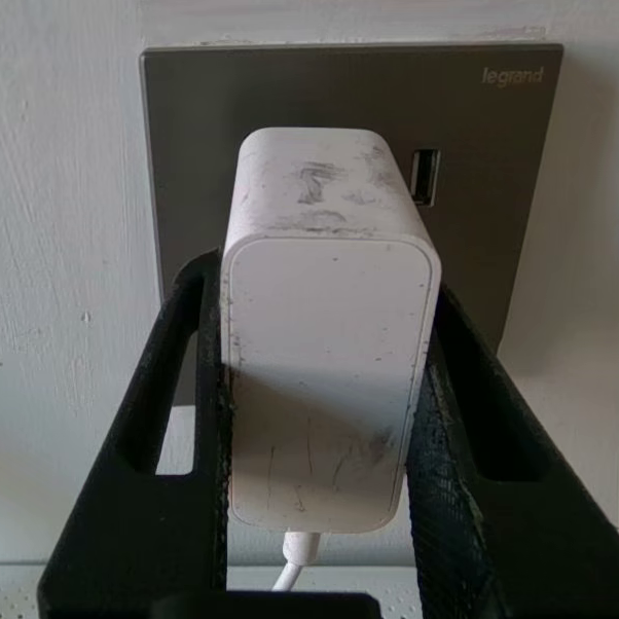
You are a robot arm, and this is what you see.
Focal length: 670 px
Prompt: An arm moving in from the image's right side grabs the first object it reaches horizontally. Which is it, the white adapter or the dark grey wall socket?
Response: The dark grey wall socket.

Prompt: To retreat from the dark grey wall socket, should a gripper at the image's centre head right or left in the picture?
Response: Left.

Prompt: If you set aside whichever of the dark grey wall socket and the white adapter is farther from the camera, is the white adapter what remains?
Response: Yes.

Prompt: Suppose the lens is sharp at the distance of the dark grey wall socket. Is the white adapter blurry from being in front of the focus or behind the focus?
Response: In front of the focus.

